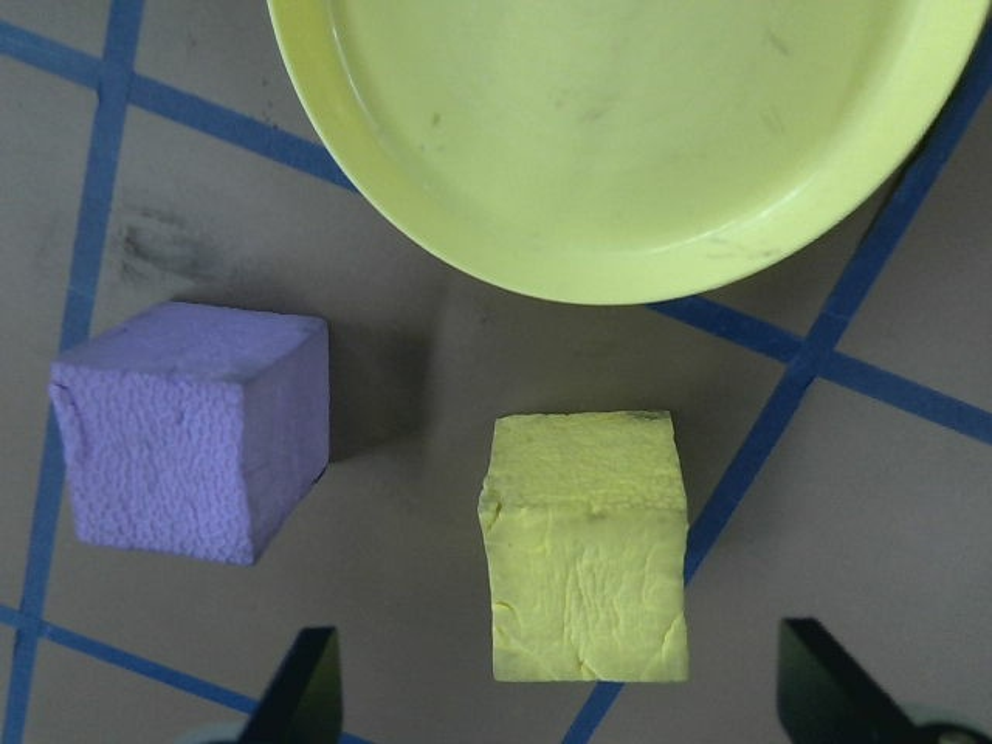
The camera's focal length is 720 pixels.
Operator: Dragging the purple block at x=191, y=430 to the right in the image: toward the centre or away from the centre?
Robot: Toward the centre
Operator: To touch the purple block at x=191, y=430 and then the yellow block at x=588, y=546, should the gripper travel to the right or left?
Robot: Right
